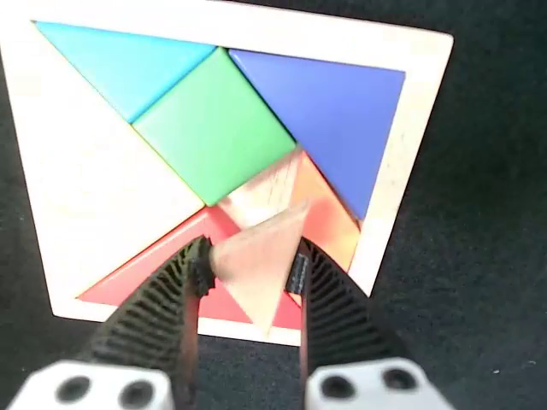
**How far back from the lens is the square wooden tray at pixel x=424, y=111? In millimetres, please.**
115mm

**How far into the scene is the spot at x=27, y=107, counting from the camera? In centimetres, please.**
11.9cm

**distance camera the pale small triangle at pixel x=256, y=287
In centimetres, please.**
11.4cm

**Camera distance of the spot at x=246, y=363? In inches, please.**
6.9in

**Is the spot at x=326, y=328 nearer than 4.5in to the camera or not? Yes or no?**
yes

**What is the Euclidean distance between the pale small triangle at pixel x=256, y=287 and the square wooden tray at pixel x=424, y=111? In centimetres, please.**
7.2cm

